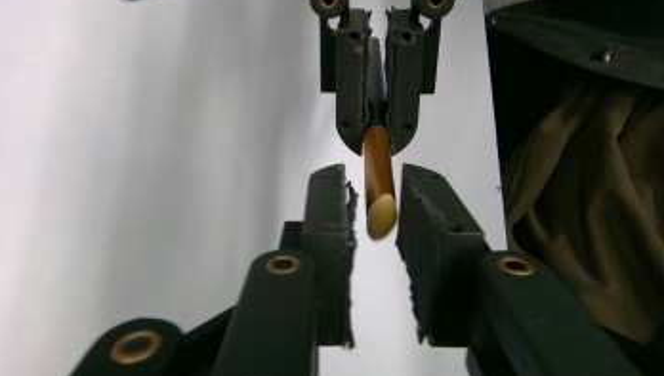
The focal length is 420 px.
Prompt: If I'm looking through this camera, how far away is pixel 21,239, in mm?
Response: 200mm.

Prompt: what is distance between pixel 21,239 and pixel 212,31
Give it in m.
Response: 0.141m.

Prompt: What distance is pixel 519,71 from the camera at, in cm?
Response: 33.3cm.

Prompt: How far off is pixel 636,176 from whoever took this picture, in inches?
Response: 10.8in.

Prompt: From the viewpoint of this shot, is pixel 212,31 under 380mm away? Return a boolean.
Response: True

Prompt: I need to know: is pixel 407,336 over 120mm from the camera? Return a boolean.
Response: True

